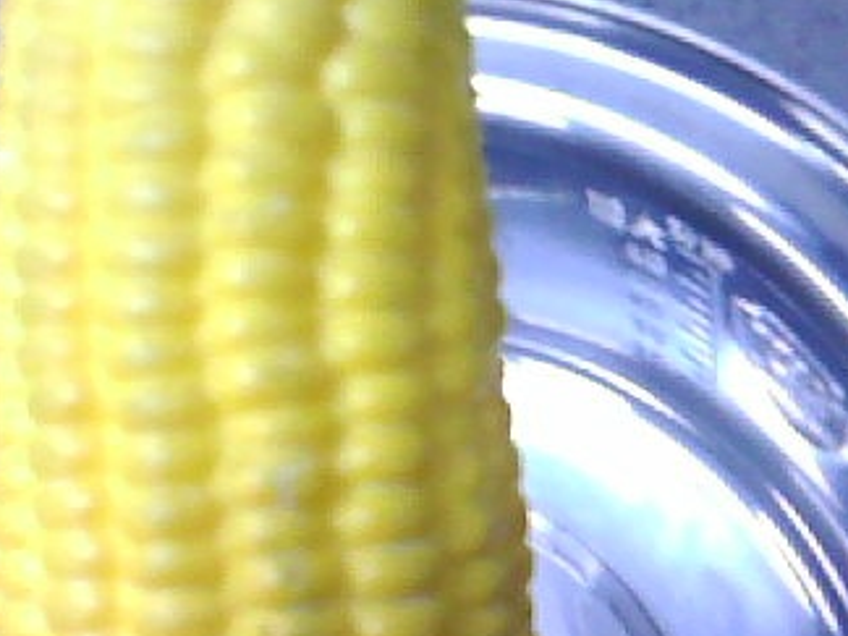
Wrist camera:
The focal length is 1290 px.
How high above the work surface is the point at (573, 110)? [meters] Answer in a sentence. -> It's 0.128 m up.
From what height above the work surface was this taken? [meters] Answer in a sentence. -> It's 0.300 m up.
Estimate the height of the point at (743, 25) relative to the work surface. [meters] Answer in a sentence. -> Its height is 0.000 m.
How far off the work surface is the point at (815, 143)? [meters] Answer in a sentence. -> Its height is 0.137 m.
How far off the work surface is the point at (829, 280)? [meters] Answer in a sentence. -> Its height is 0.128 m.
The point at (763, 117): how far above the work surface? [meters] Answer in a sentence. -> Its height is 0.136 m.
